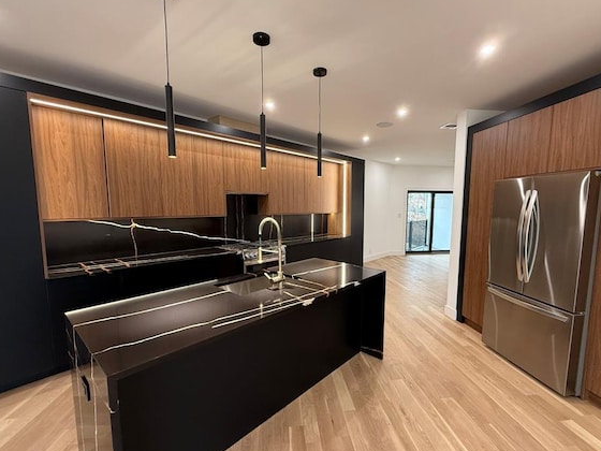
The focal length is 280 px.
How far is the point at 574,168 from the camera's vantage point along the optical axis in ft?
7.01

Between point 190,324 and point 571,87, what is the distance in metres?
3.26

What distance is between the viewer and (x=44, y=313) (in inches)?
99.4

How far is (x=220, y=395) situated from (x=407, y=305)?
3270mm

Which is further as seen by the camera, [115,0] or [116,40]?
[116,40]

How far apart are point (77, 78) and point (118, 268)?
1.84 meters

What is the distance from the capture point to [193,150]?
11.6 ft

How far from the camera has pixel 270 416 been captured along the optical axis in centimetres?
200

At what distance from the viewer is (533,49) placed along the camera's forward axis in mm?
2064

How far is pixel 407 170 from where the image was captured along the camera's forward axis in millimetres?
8177

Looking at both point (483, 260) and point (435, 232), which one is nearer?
point (483, 260)

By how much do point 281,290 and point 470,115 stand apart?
3139 millimetres

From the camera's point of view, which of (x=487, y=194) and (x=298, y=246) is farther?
(x=298, y=246)

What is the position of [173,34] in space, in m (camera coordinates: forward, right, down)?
(2.08, -0.88, -1.33)

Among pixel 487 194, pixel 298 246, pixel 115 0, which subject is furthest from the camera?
pixel 298 246

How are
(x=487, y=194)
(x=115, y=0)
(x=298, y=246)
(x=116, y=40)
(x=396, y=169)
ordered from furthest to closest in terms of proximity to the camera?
(x=396, y=169), (x=298, y=246), (x=487, y=194), (x=116, y=40), (x=115, y=0)

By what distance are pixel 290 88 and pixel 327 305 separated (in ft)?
7.11

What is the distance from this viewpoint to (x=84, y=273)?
106 inches

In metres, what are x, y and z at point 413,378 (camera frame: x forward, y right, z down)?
(2.41, 1.02, 1.36)

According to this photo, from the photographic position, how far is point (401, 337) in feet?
10.4

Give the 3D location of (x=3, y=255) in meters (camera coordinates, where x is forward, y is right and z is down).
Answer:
(2.36, -2.31, 0.24)

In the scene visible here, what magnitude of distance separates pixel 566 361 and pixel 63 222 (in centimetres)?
464

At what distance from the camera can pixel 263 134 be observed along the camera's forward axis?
2.30 meters
